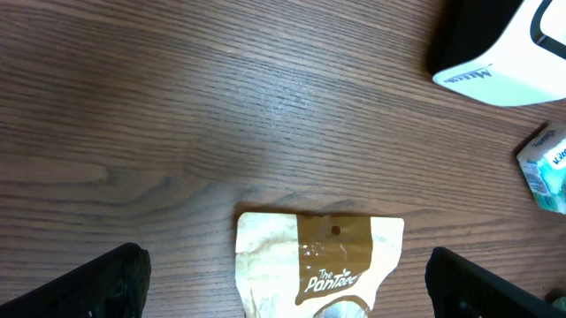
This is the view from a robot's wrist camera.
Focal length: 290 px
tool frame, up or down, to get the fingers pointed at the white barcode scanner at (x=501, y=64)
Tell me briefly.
You'd move up.
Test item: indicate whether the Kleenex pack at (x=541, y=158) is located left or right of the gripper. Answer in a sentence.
To grasp the Kleenex pack at (x=541, y=158), the jaws have to slide right.
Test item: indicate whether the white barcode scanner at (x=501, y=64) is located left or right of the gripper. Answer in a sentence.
To grasp the white barcode scanner at (x=501, y=64), the jaws have to slide right.
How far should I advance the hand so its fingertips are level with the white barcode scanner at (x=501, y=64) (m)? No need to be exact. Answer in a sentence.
The forward distance from the fingertips along the gripper's axis to the white barcode scanner at (x=501, y=64) is 0.12 metres.
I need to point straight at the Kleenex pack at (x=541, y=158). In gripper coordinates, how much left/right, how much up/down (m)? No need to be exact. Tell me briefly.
The gripper should go 0.23 metres right and 0.04 metres down.
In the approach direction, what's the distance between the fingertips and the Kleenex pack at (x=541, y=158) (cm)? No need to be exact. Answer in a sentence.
Moving straight along its axis, the tool tip reaches the level of the Kleenex pack at (x=541, y=158) after 16 centimetres.
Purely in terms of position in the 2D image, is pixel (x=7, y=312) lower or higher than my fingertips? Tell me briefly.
Pixel (x=7, y=312) is lower in the 2D image.
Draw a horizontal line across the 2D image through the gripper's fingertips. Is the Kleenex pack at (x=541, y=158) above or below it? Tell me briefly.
The Kleenex pack at (x=541, y=158) appears above the gripper's fingertips in the 2D image.
